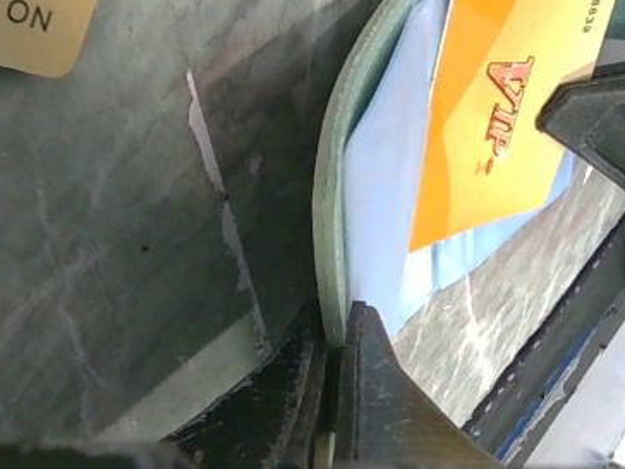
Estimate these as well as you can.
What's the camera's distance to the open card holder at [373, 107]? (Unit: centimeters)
14.2 centimeters
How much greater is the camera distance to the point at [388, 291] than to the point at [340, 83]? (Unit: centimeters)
3.2 centimeters
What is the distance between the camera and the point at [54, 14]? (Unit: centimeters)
9.0 centimeters
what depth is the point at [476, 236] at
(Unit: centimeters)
20.9 centimeters
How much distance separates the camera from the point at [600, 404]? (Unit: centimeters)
61.0 centimeters
